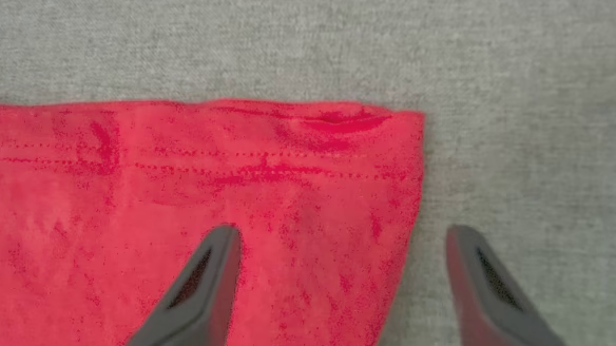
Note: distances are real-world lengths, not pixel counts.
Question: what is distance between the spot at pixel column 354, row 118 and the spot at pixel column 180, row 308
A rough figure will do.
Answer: 9 centimeters

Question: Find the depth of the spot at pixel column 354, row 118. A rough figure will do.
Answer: 15 centimeters

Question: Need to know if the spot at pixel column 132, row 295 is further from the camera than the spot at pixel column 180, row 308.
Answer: yes

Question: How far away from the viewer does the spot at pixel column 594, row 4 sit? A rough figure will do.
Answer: 15 centimeters

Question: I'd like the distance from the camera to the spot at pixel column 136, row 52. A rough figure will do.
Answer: 18 centimeters

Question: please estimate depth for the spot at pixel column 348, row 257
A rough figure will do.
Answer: 14 centimeters

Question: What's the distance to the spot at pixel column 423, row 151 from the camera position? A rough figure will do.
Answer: 15 centimeters

